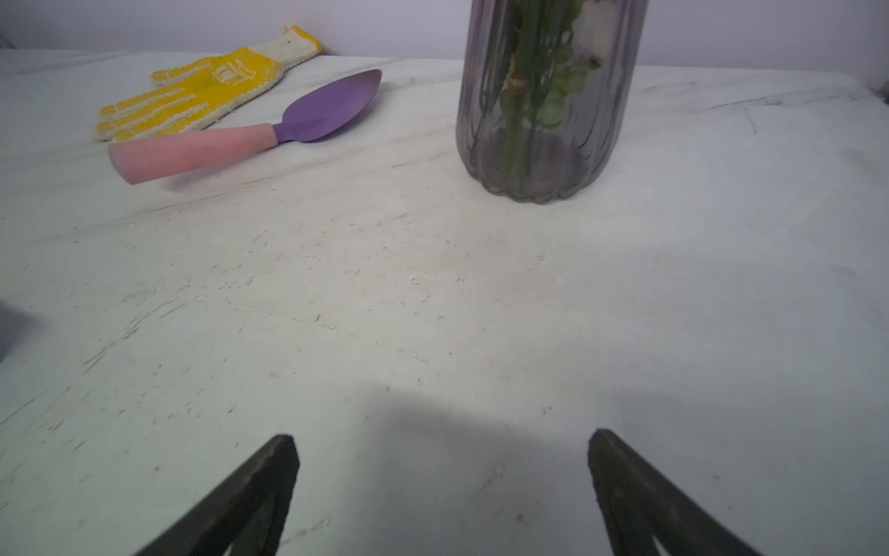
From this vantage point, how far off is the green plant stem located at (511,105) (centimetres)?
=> 17.2 cm
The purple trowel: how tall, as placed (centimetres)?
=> 3.7 cm
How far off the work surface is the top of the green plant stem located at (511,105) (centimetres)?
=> 5.6 cm
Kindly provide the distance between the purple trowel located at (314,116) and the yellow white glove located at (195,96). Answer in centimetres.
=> 15.1 cm
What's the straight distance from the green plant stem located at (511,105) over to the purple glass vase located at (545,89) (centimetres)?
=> 1.9 cm
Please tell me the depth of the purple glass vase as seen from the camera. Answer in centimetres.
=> 16.1 cm
